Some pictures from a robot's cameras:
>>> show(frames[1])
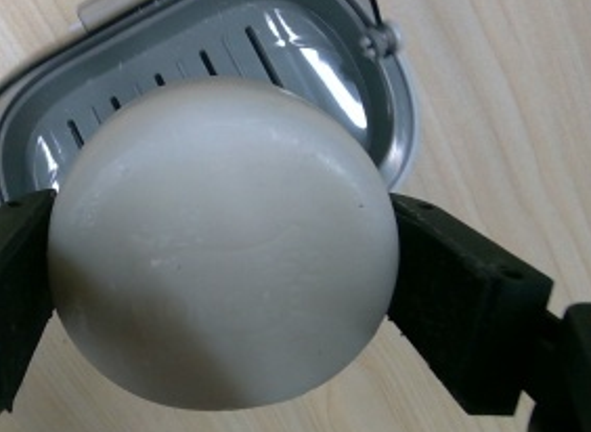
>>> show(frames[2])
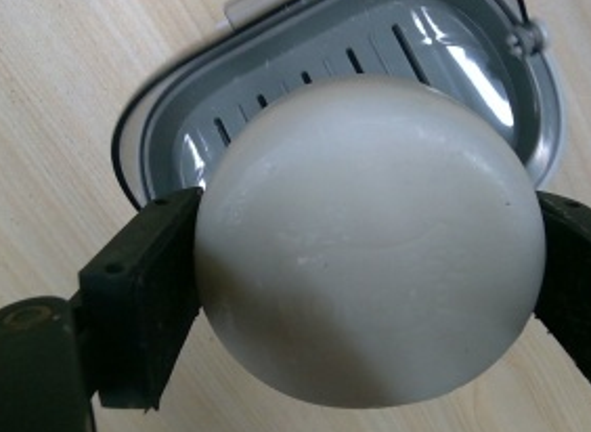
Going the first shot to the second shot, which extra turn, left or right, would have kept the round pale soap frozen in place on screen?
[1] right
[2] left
[1]
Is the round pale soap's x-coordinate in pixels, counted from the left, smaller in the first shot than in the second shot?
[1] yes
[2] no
[1]
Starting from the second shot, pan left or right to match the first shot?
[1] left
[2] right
[2]
